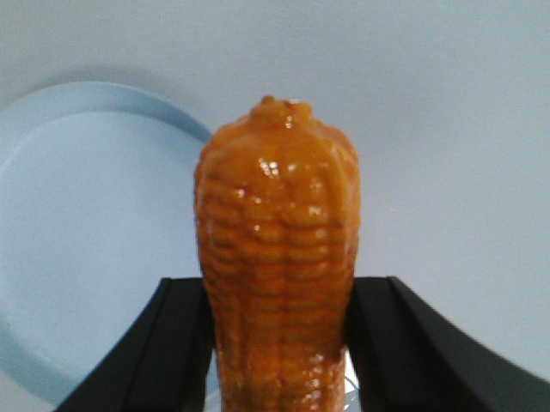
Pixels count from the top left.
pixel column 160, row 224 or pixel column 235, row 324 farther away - pixel column 160, row 224
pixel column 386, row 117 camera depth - 22.5 cm
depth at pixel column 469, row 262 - 22.7 cm
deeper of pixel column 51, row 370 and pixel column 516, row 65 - pixel column 51, row 370
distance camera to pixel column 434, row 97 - 22.2 cm
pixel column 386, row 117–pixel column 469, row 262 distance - 8.9 cm
